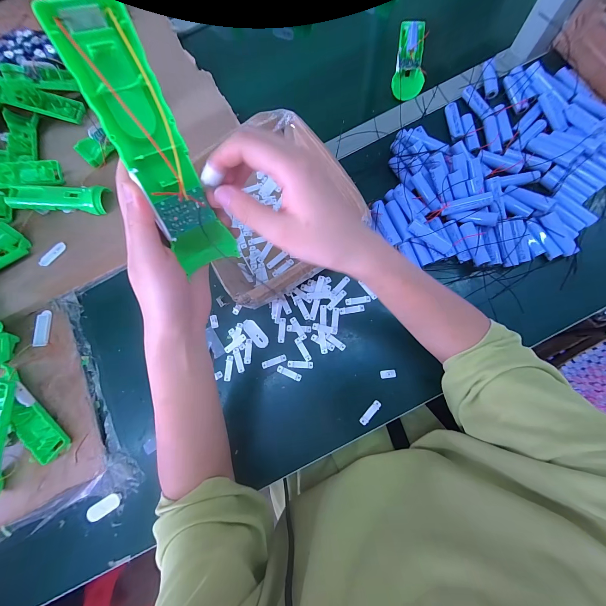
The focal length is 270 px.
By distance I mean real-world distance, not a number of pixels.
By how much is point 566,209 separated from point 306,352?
42.1 cm

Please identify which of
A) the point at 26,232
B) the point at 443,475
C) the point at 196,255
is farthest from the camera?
the point at 26,232

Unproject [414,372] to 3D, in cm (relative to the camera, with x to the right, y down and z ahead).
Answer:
(15.3, 9.5, 36.7)

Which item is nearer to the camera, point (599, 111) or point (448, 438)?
point (448, 438)

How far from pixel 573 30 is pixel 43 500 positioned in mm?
1072

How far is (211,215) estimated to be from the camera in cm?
21.0

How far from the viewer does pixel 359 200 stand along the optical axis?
348 millimetres

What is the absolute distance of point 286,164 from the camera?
16.7 cm

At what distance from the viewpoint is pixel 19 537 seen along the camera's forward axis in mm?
378

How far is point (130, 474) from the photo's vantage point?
37.9 centimetres

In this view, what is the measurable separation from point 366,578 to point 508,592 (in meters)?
0.099

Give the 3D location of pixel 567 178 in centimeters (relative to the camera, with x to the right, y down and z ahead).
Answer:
(38.9, -18.4, 39.3)

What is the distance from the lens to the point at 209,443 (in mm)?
292

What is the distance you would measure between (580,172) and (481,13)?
1.745ft

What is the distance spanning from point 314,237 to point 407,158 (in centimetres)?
32.9

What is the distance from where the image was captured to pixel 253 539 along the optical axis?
10.88 inches

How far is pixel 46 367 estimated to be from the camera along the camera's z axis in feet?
1.384

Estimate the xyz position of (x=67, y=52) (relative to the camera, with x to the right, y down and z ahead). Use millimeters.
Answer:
(-125, -132, 141)

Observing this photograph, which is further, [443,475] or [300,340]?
[300,340]

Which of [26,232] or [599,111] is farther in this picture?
[26,232]

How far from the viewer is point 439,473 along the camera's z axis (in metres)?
0.275

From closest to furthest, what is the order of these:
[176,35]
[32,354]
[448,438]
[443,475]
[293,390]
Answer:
1. [443,475]
2. [448,438]
3. [293,390]
4. [32,354]
5. [176,35]

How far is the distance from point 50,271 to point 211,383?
0.411 m
